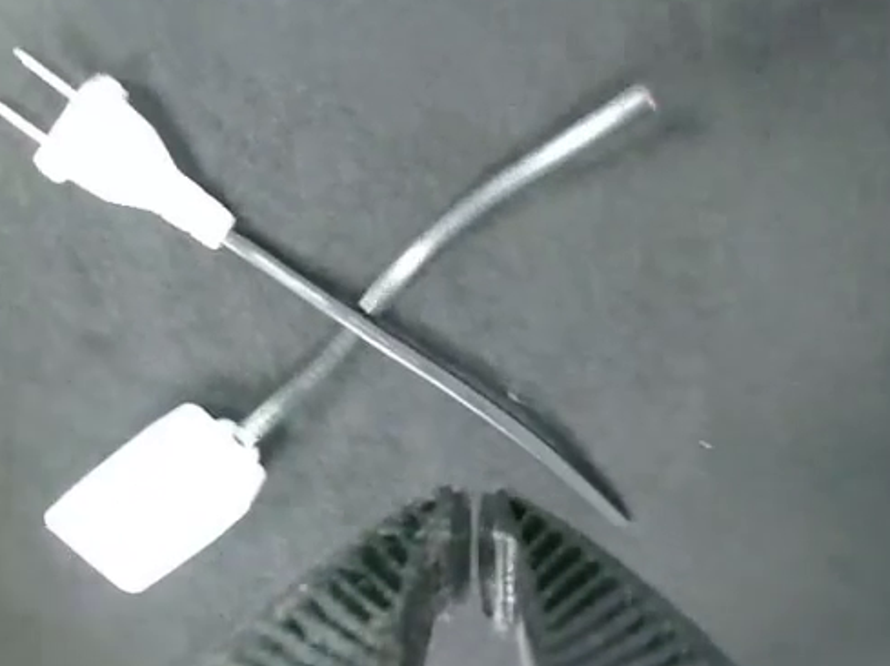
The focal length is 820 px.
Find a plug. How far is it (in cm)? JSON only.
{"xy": [110, 135], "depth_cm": 18.1}
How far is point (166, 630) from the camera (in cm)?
25.3
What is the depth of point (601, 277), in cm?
19.8
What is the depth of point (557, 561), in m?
0.11
